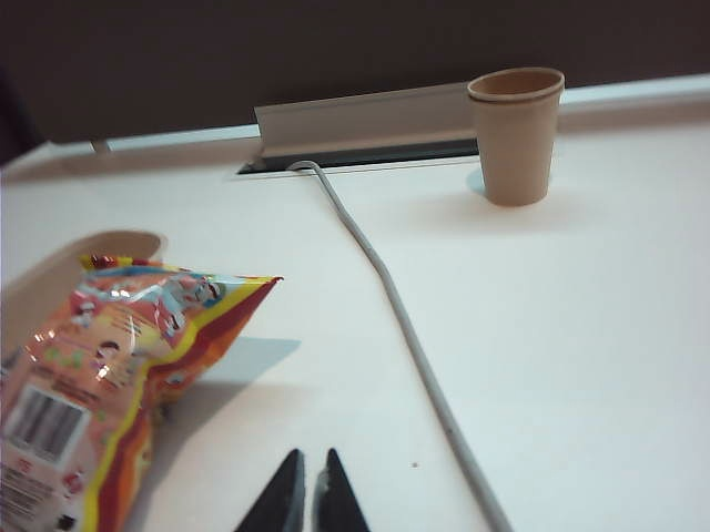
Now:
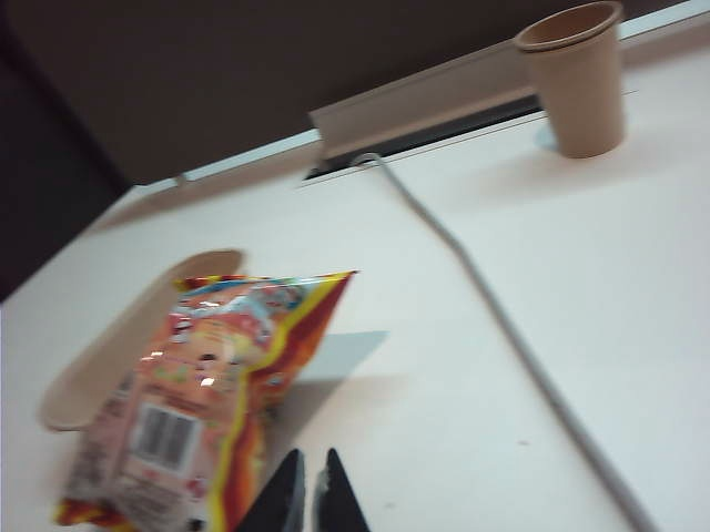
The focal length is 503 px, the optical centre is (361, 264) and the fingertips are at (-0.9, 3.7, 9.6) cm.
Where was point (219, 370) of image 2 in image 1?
[118, 360]
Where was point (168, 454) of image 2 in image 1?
[46, 444]
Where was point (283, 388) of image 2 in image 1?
[183, 387]
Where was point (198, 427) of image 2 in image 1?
[85, 418]
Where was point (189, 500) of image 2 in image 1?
[63, 495]
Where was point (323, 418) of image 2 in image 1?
[220, 421]
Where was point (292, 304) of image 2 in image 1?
[209, 301]
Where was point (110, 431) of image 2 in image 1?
out of view
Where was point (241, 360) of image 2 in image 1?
[143, 353]
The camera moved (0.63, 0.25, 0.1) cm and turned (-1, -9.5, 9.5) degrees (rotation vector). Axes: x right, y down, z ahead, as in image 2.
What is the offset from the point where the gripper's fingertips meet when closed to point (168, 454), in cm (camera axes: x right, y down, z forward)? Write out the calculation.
Same point in image 1: (46, 444)
Lens distortion: small
With the camera's turn undone = (46, 444) rotated by (1, 9.5, -9.5) degrees = (183, 459)
Shift in x = 183 − 168 = 15 px
Pixels from centre = 183 − 361 = -178 px
Depth = (focal length × move right − pixels from centre × move ahead) / shift = (503 × 0.63 − (-178) × 0.1) / 15 = (316.89 − (-17.8)) / 15 = 334.69 / 15 = 22.3 cm
Right of the camera = (x − centre x) × depth / focal length = (168 − 361) × 22.3 / 503 = -8.6 cm
Down from the camera = (y − centre y) × depth / focal length = (454 − 264) × 22.3 / 503 = 8.4 cm
Offset = (right, down, depth) − fingertips = (-8.6, 8.4, 22.3) − (-0.9, 3.7, 9.6) = (-7.7, 4.7, 12.7) cm
Is that point where the fingertips would close? no
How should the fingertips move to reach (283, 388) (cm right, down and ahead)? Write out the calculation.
Same point in image 1: (183, 387)
Lens distortion: small, but the shift is too small to rely on once the turn is undone
Estimated depth ≈ 29.5 cm
Right of the camera = (x − centre x) × depth / focal length = (283 − 361) × 29.5 / 503 = -4.6 cm
Down from the camera = (y − centre y) × depth / focal length = (388 − 264) × 29.5 / 503 = 7.3 cm
Offset = (right, down, depth) − fingertips = (-4.6, 7.3, 29.5) − (-0.9, 3.7, 9.6) = (-3.7, 3.6, 19.9) cm
Is that point where the fingertips would close? no
